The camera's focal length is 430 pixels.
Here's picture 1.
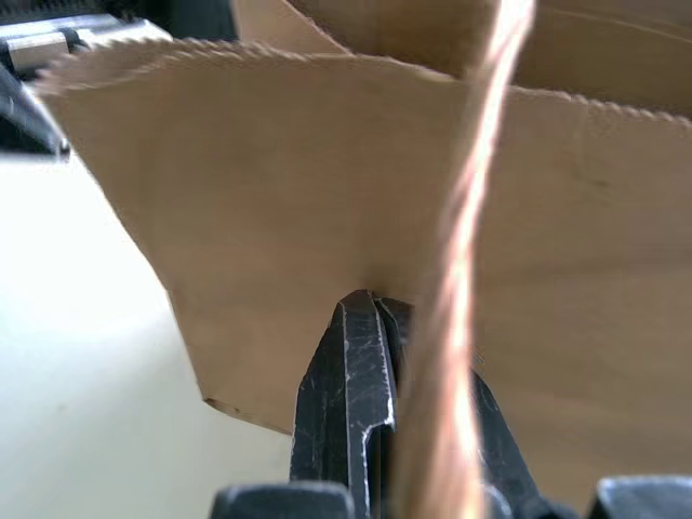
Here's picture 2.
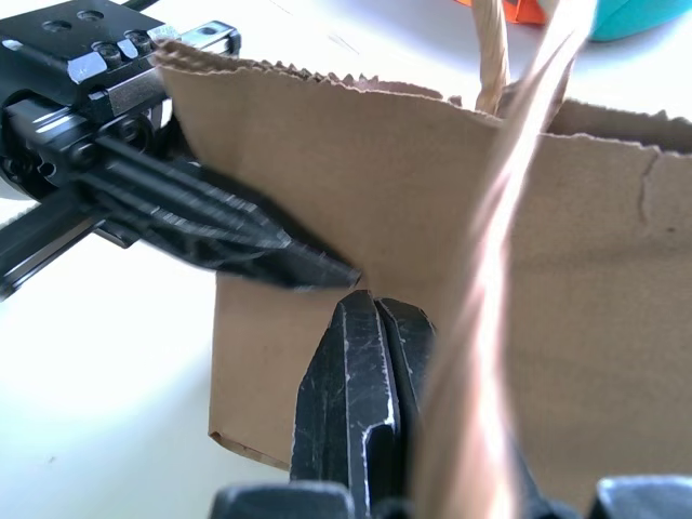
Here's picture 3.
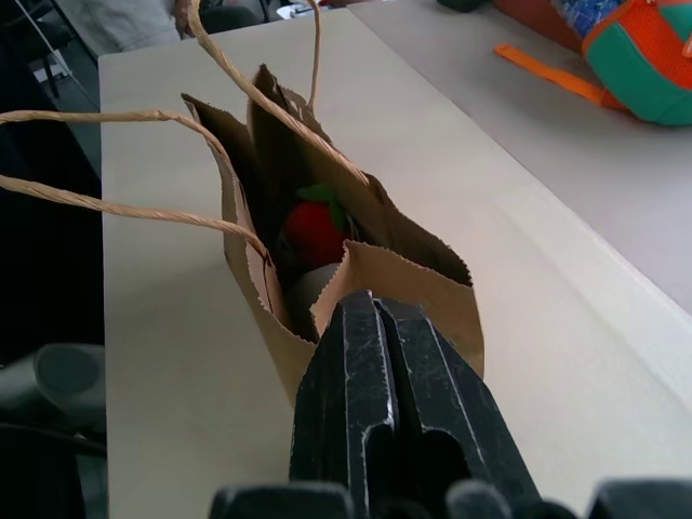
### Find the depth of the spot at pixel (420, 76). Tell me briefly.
Roughly 50.2 centimeters from the viewpoint.

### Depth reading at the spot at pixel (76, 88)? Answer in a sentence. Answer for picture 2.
The camera is 10.4 centimeters from the spot at pixel (76, 88).

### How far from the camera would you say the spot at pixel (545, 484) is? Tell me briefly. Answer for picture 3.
Roughly 21.7 centimeters from the viewpoint.

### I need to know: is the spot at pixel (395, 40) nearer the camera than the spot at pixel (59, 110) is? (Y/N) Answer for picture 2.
N

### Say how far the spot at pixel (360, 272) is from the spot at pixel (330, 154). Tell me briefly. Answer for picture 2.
About 3.1 centimeters.

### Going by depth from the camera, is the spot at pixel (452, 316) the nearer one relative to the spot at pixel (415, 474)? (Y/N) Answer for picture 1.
N

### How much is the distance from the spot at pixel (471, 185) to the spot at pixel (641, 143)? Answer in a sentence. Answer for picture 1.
It's about 2.6 centimeters.

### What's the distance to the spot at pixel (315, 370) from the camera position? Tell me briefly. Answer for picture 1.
Looks like 7.1 centimeters.

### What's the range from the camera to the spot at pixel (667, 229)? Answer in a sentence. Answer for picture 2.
The camera is 7.1 centimeters from the spot at pixel (667, 229).

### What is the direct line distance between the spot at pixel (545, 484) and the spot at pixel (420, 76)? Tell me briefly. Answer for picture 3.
43.8 centimeters

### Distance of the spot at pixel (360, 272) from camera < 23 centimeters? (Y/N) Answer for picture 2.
Y

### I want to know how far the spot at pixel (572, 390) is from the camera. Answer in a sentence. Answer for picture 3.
The depth is 24.6 centimeters.

